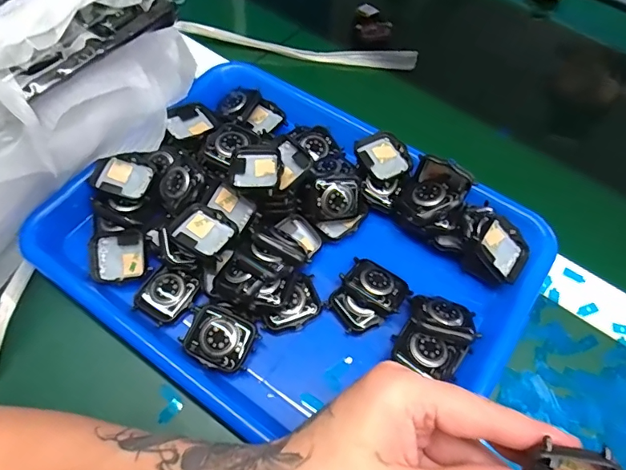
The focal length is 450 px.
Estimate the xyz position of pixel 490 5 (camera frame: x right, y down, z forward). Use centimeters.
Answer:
(87.9, -114.0, 223.6)

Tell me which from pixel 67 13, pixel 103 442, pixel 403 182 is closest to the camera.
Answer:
pixel 103 442

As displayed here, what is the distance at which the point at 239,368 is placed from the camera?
0.971 ft

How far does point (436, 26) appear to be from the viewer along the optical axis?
2.48 m

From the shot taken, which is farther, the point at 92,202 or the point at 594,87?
the point at 594,87

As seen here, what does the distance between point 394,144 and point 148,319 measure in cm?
23.1

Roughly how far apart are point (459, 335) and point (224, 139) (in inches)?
8.86

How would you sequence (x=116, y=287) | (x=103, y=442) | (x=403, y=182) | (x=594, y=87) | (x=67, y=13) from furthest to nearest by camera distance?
(x=594, y=87) > (x=403, y=182) > (x=116, y=287) > (x=67, y=13) > (x=103, y=442)

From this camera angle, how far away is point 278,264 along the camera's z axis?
31.0cm

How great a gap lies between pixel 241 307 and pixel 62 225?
157mm

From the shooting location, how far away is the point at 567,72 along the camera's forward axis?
0.93 metres

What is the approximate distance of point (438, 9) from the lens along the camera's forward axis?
95.26 inches

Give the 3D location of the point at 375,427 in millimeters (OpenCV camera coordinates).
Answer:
(26, 81, 191)

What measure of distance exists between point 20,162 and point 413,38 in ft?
8.33

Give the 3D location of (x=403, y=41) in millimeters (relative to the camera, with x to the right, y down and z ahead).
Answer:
(504, -1078, 2508)

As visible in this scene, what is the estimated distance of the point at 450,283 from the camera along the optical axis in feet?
1.15

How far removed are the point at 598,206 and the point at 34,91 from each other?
1.06m

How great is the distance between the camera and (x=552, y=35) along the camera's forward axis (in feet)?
5.45

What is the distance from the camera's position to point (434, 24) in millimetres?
2472

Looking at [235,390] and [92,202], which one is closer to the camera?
[235,390]

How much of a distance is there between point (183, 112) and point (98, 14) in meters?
0.10

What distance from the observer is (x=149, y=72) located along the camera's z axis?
13.71 inches

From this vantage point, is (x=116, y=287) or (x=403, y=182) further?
(x=403, y=182)
